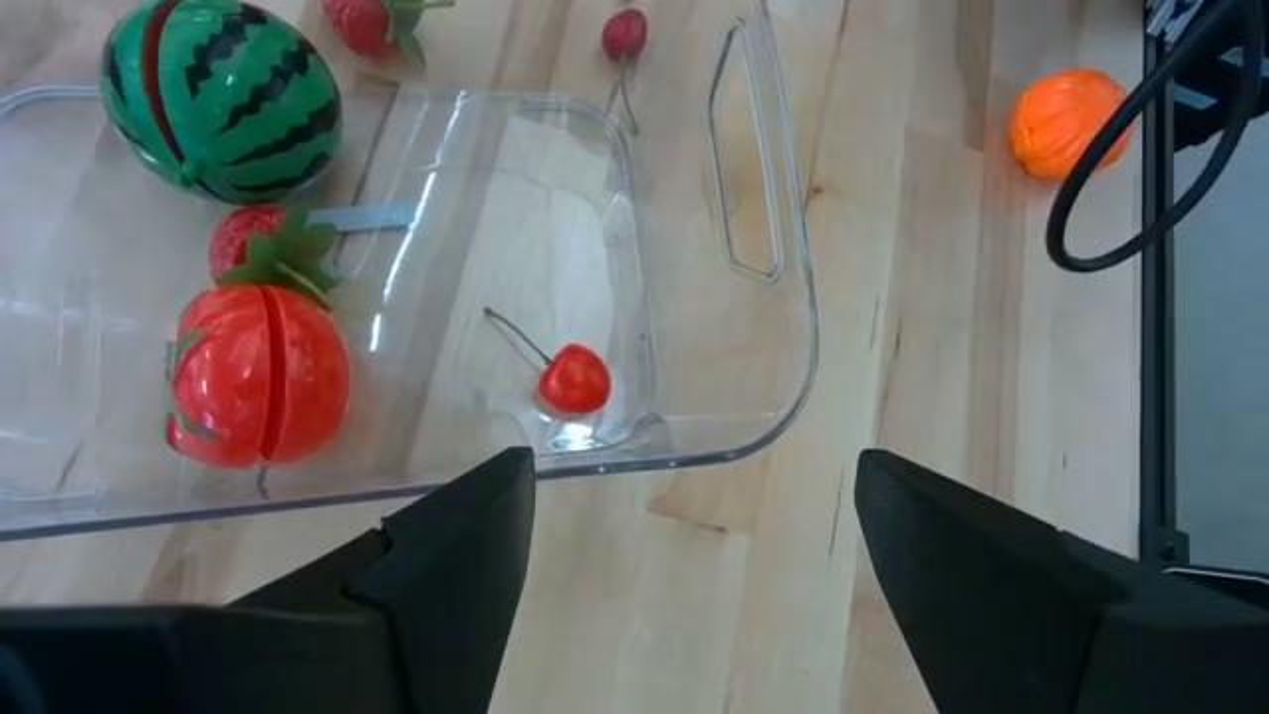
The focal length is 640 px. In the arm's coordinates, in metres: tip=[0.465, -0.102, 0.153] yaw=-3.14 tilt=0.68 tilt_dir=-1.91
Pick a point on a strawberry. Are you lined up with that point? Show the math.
Strawberry: pixel (254, 244)
Spot straight below the gripper: (572, 516)
Error right in the image ≈ -0.106 m
Error up in the image ≈ 0.077 m
Image right, in the arm's axes = (cos(yaw), sin(yaw)) = (cos(-3.14), sin(-3.14)) = (-1.000, -0.002)
Image up, in the arm's axes = (-sin(yaw), cos(yaw)) = (0.002, -1.000)
Move = error right × image right + error up × image up = -0.106 × (-1.000, -0.002) + 0.077 × (0.002, -1.000) = (0.106, -0.077) m
Goal = tip + move = (0.465, -0.102) + (0.106, -0.077) = (0.571, -0.179) m
Distance to move = √(0.106² + (-0.077)²) = 0.131 m
Lined up (within 0.02 m)? 0.131 ≥ 0.02, so no
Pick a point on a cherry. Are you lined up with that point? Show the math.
Cherry: pixel (572, 377)
Spot straight below the gripper: (572, 516)
Error right in the image ≈ -0.005 m
Error up in the image ≈ 0.046 m
Image right, in the arm's axes = (cos(yaw), sin(yaw)) = (cos(-3.14), sin(-3.14)) = (-1.000, -0.002)
Image up, in the arm's axes = (-sin(yaw), cos(yaw)) = (0.002, -1.000)
Move = error right × image right + error up × image up = -0.005 × (-1.000, -0.002) + 0.046 × (0.002, -1.000) = (0.005, -0.046) m
Goal = tip + move = (0.465, -0.102) + (0.005, -0.046) = (0.470, -0.148) m
Distance to move = √(0.005² + (-0.046)²) = 0.046 m
Lined up (within 0.02 m)? 0.046 ≥ 0.02, so no
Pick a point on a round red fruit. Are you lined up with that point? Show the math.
Round red fruit: pixel (264, 377)
Spot straight below the gripper: (572, 516)
Error right in the image ≈ -0.093 m
Error up in the image ≈ 0.032 m
Image right, in the arm's axes = (cos(yaw), sin(yaw)) = (cos(-3.14), sin(-3.14)) = (-1.000, -0.002)
Image up, in the arm's axes = (-sin(yaw), cos(yaw)) = (0.002, -1.000)
Move = error right × image right + error up × image up = -0.093 × (-1.000, -0.002) + 0.032 × (0.002, -1.000) = (0.093, -0.032) m
Goal = tip + move = (0.465, -0.102) + (0.093, -0.032) = (0.558, -0.134) m
Distance to move = √(0.093² + (-0.032)²) = 0.098 m
Lined up (within 0.02 m)? 0.098 ≥ 0.02, so no
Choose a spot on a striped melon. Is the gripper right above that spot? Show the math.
Striped melon: pixel (225, 96)
Spot straight below the gripper: (572, 516)
Error right in the image ≈ -0.112 m
Error up in the image ≈ 0.109 m
Image right, in the arm's axes = (cos(yaw), sin(yaw)) = (cos(-3.14), sin(-3.14)) = (-1.000, -0.002)
Image up, in the arm's axes = (-sin(yaw), cos(yaw)) = (0.002, -1.000)
Move = error right × image right + error up × image up = -0.112 × (-1.000, -0.002) + 0.109 × (0.002, -1.000) = (0.112, -0.109) m
Goal = tip + move = (0.465, -0.102) + (0.112, -0.109) = (0.577, -0.211) m
Distance to move = √(0.112² + (-0.109)²) = 0.156 m
Lined up (within 0.02 m)? 0.156 ≥ 0.02, so no
